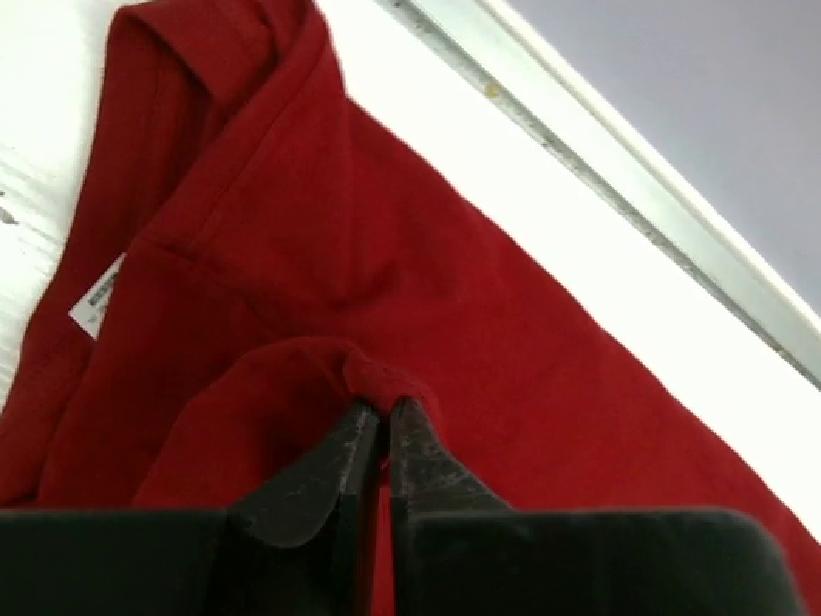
Distance from the claw tips to the small white label located at (87, 311) is estimated at 10 cm.
Compared with the fingertips, the red cloth located at (306, 271) sits off to the side by 3 cm to the left.
In the gripper's forward direction, the gap from the tips to the red cloth located at (306, 271) measures 7 cm.
